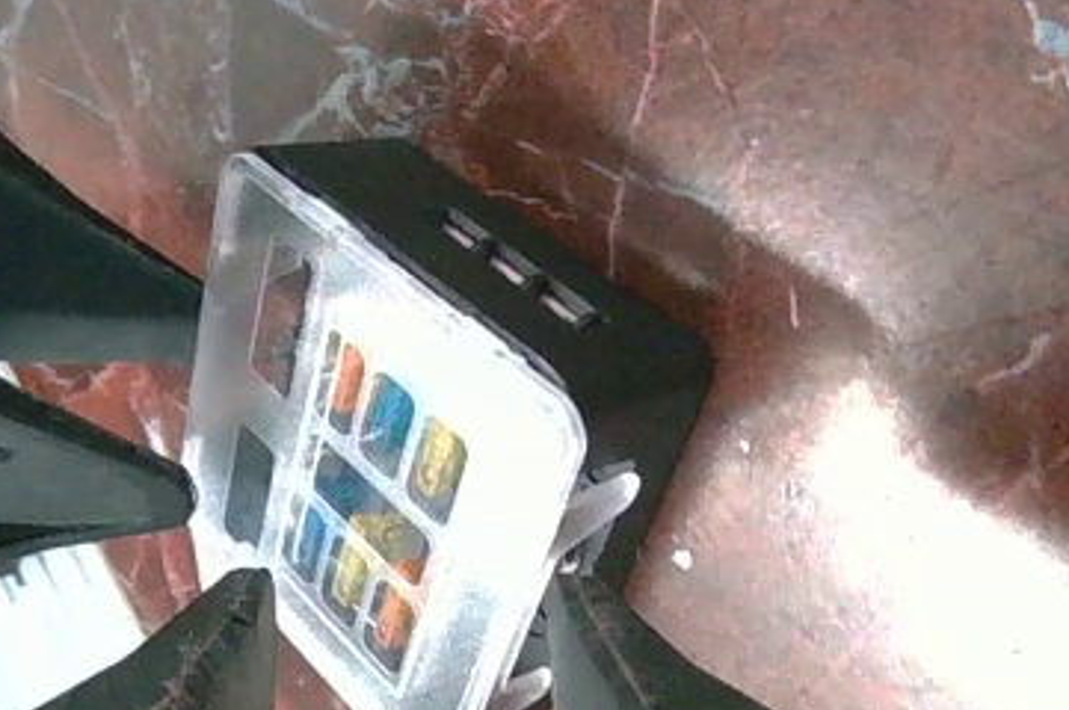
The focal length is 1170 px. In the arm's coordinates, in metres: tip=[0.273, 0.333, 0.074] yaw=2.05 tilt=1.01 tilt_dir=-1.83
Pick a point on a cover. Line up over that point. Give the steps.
Cover: at (386, 486)
Where the gripper would land: (578, 526)
Error right in the image ≈ -0.037 m
Error up in the image ≈ -0.001 m
Image right, in the arm's axes = (cos(yaw), sin(yaw)) = (cos(2.05), sin(2.05)) = (-0.461, 0.887)
Image up, in the arm's axes = (-sin(yaw), cos(yaw)) = (-0.887, -0.461)
Move = error right × image right + error up × image up = -0.037 × (-0.461, 0.887) + (-0.001) × (-0.887, -0.461) = (0.018, -0.032) m
New position = tip + move = (0.273, 0.333) + (0.018, -0.032) = (0.291, 0.301) m
Length of the move = √(0.018² + (-0.032)²) = 0.037 m
Already lined up (within 0.02 m)? 0.037 ≥ 0.02, so no
